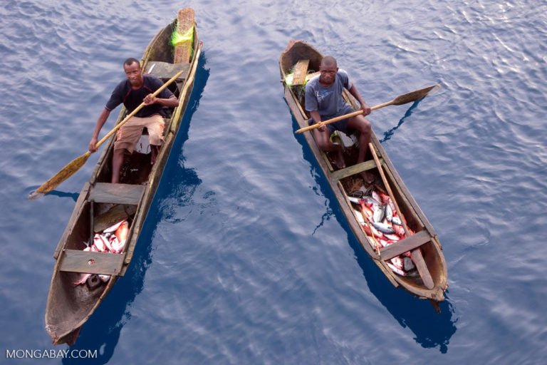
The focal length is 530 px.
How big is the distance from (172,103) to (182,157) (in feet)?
4.97

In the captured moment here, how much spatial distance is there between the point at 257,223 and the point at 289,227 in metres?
0.64

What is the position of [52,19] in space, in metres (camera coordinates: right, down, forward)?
(-6.67, -4.91, 15.95)

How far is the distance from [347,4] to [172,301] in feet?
35.9

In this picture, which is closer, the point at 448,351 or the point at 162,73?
the point at 448,351

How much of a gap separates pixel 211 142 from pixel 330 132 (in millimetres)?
2900

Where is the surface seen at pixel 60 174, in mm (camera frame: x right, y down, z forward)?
(-4164, -160, 10320)

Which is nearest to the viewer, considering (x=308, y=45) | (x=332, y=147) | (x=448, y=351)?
(x=448, y=351)

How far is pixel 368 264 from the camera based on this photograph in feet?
31.9

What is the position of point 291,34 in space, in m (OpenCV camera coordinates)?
(0.52, -4.27, 15.28)

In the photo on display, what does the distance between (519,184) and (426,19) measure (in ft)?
21.2

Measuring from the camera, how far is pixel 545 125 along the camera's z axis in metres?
12.0

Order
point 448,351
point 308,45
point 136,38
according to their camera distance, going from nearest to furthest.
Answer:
point 448,351, point 308,45, point 136,38

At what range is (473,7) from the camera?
1551 cm

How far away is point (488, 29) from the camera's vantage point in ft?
48.2

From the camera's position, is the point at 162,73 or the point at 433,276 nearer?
the point at 433,276

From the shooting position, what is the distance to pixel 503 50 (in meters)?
14.1

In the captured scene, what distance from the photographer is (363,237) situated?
9.21 m

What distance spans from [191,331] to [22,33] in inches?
441

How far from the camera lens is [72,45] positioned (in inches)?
596

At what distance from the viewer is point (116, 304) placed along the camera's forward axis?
923 centimetres

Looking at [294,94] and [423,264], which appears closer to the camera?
[423,264]

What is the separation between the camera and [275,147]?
1215cm
